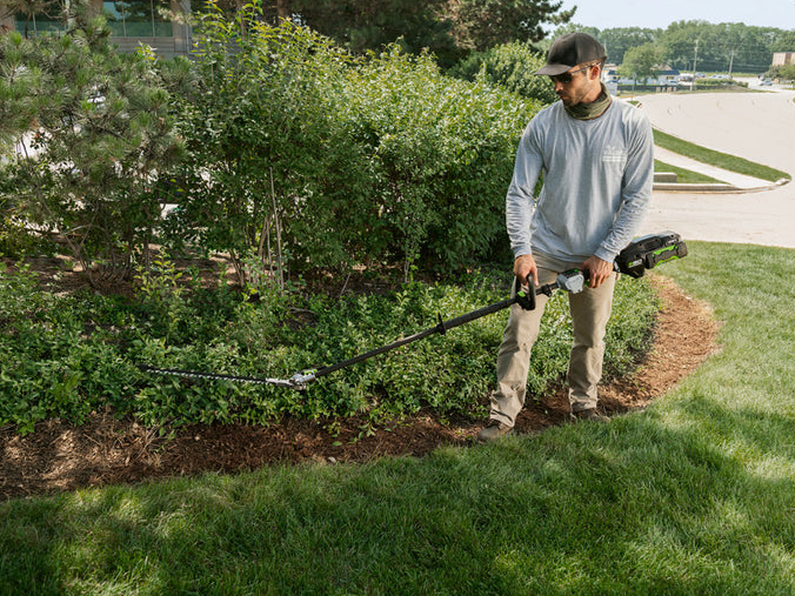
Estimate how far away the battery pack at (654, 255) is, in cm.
328.3
